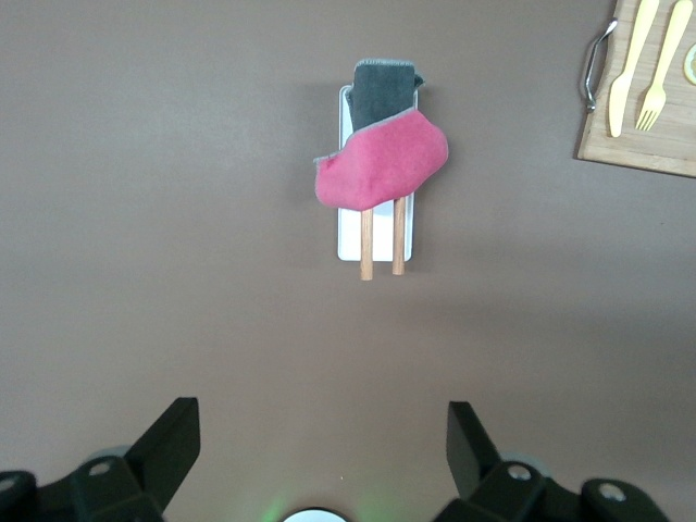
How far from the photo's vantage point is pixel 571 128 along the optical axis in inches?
22.86

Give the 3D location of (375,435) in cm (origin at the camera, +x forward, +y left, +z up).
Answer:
(67.5, -3.9, -27.3)

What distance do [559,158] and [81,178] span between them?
687 millimetres

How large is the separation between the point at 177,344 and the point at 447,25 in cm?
60.4

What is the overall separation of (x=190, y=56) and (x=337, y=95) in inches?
8.20

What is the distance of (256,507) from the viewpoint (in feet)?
2.314

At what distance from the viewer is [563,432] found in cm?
66.5

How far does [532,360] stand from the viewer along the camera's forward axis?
645 mm

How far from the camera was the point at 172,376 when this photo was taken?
0.664 m

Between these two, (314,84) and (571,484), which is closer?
(314,84)

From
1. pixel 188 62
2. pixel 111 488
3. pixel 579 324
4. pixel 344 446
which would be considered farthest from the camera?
pixel 344 446

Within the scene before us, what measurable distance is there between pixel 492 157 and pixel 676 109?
24.7 cm

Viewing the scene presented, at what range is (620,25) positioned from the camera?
0.550 meters

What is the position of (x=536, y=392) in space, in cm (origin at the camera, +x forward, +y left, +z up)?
(65.4, -28.9, -19.7)

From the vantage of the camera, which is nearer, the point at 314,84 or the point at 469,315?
the point at 314,84

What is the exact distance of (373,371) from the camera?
0.654 metres

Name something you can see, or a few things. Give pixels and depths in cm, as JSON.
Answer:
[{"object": "chopsticks", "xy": [367, 246], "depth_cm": 49.2}, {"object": "cloth", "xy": [383, 163], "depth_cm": 47.2}]

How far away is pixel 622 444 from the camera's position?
0.667 meters
